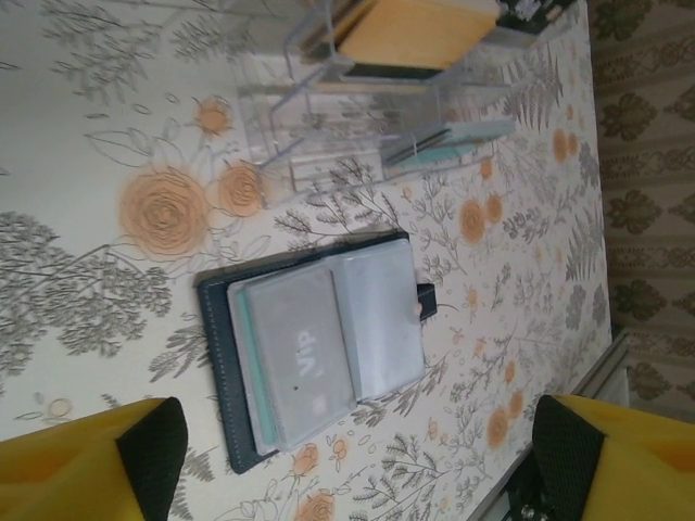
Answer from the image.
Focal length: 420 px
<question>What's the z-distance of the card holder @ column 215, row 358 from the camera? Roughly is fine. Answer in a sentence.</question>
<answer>Looking through the camera, the card holder @ column 215, row 358 is about 21 centimetres away.</answer>
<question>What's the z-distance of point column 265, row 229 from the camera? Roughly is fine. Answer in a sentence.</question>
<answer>Looking through the camera, point column 265, row 229 is about 23 centimetres away.</answer>
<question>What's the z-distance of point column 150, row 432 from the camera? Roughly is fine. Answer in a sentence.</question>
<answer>Looking through the camera, point column 150, row 432 is about 8 centimetres away.</answer>
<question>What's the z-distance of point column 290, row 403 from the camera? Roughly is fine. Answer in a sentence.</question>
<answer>Looking through the camera, point column 290, row 403 is about 23 centimetres away.</answer>
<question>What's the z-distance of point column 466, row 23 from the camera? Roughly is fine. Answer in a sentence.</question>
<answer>Looking through the camera, point column 466, row 23 is about 20 centimetres away.</answer>
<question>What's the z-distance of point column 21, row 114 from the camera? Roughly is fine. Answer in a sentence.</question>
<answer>Looking through the camera, point column 21, row 114 is about 16 centimetres away.</answer>
